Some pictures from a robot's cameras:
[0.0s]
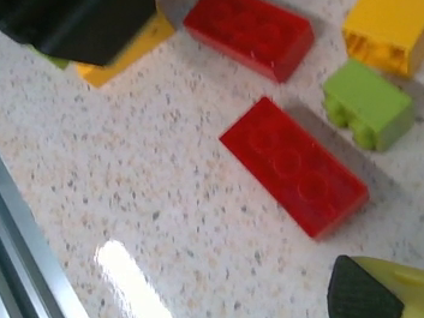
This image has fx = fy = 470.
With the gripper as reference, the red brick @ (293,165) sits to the right.
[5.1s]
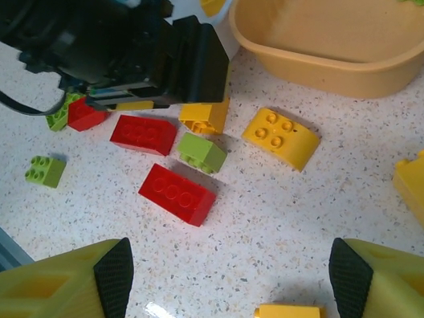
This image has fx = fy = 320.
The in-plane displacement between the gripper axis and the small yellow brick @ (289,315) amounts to 3.8 centimetres right and 11.3 centimetres down.
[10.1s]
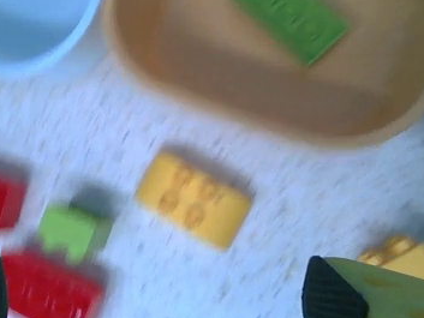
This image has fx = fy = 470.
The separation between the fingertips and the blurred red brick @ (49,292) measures 19.5 centimetres.
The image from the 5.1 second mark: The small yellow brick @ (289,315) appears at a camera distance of 19.5 centimetres.
